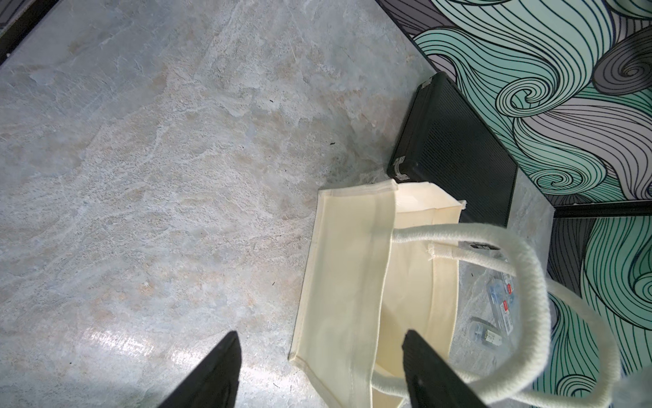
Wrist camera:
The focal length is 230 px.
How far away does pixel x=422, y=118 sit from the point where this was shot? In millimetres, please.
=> 410 millimetres
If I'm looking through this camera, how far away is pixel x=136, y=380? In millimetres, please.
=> 251 millimetres
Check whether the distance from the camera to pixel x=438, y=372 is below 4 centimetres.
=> no
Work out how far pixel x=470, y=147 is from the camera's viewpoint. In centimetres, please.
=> 45.3 centimetres
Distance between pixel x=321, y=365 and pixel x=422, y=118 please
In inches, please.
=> 15.6 inches
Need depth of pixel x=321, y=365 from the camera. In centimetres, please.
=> 26.5 centimetres
